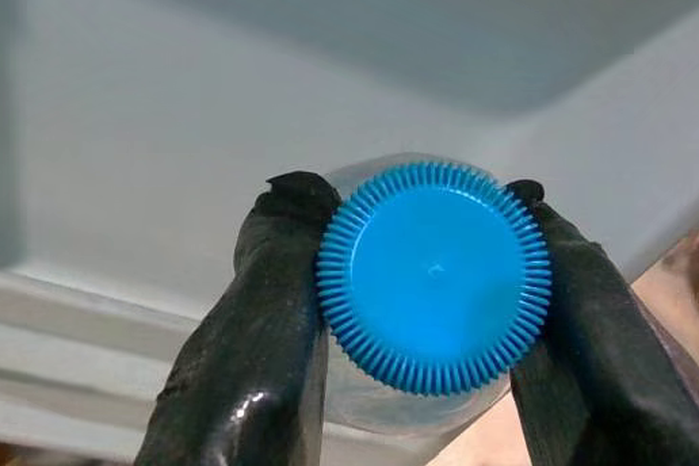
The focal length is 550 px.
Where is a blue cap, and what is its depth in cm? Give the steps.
Pixel: (435, 277)
Endpoints: (317, 279), (549, 279)
Span in the image = 549 - 317 = 232 px
Real span ≈ 3.1 cm
Depth = focal length × real span / span in the image = 550 × 3.1 / 232 = 7.3 cm
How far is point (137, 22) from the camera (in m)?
0.203
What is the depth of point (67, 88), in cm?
22.2
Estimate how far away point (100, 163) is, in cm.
24.6
